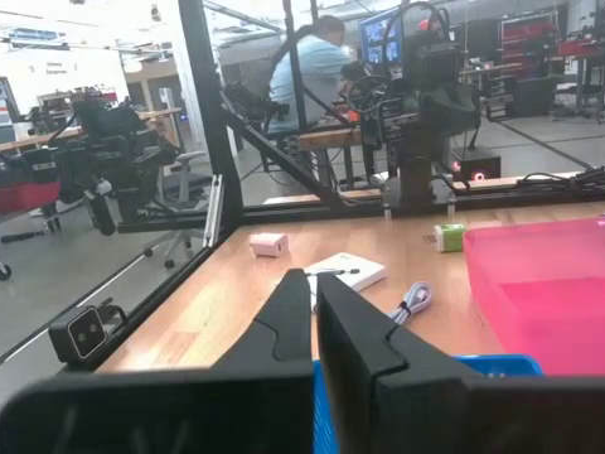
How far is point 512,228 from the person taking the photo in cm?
45.9

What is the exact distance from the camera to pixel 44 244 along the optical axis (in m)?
3.70

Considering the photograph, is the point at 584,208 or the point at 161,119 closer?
the point at 584,208

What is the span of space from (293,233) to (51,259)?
128.36 inches

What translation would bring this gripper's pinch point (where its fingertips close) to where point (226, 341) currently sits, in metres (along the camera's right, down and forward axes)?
(-0.091, 0.107, 0.338)

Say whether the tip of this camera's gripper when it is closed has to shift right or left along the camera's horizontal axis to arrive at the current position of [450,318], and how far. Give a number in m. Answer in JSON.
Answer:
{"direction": "right", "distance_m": 0.146}

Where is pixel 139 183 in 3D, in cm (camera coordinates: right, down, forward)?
(-36.3, -9.7, 89.7)

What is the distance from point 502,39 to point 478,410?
487.7 centimetres

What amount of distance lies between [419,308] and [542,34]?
4.66 meters

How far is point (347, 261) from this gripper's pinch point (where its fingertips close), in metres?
0.46

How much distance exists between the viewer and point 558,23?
4.00m

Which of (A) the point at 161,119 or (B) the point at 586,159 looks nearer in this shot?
(B) the point at 586,159

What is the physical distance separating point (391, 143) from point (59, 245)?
12.416 ft

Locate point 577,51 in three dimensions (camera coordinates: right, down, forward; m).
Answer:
(2.683, -1.715, 4.029)

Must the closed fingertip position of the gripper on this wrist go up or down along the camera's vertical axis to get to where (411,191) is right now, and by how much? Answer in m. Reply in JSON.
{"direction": "up", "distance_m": 0.082}

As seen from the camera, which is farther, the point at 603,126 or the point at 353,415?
the point at 603,126

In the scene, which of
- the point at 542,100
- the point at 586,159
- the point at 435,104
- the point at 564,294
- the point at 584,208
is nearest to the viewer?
the point at 564,294

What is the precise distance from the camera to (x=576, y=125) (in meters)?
4.21

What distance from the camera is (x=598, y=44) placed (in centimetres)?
398.9

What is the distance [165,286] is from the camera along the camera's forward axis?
1.940 ft

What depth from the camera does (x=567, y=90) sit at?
162.08 inches

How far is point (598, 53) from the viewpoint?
4009 mm

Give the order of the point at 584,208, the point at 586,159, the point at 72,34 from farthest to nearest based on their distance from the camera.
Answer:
the point at 72,34, the point at 586,159, the point at 584,208

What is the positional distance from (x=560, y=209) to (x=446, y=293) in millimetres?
327

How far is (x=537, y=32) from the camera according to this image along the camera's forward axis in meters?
4.04

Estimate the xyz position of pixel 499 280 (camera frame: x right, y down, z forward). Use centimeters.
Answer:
(22.6, 6.1, 47.5)

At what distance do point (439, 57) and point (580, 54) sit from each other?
4545mm
